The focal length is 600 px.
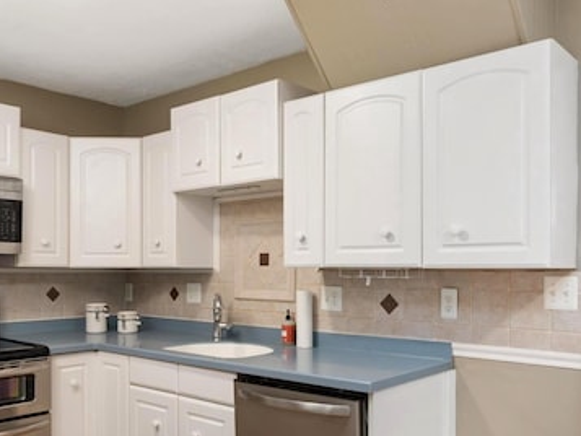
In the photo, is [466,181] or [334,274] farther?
[334,274]

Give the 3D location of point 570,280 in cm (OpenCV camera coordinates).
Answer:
(106, 25, 235)

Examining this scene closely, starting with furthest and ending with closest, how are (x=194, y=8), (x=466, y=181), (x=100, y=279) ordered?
(x=100, y=279), (x=194, y=8), (x=466, y=181)

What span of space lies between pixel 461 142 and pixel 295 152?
30.1 inches

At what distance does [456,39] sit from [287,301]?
1519 mm

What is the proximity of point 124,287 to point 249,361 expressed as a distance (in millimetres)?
1913

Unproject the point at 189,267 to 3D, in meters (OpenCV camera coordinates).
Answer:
(-0.60, 0.30, 3.49)

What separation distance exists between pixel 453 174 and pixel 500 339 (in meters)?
0.73

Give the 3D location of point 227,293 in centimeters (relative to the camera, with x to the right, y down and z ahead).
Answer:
(-38, 45, 350)

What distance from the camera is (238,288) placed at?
11.3ft

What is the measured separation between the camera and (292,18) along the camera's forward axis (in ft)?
9.12

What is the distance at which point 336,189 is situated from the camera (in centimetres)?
260

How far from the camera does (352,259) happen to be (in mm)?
2543

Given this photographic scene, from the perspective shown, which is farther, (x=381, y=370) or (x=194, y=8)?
(x=194, y=8)

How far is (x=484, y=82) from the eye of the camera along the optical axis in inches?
89.7

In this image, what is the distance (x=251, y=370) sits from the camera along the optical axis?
2397mm

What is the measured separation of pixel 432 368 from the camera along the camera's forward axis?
2433 millimetres

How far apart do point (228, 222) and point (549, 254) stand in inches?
75.6

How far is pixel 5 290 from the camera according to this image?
11.4ft

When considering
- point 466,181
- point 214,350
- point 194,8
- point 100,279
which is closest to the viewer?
point 466,181

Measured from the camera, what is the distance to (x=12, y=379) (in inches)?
109

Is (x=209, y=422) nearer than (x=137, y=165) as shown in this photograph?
Yes

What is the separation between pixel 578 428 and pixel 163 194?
2.38m
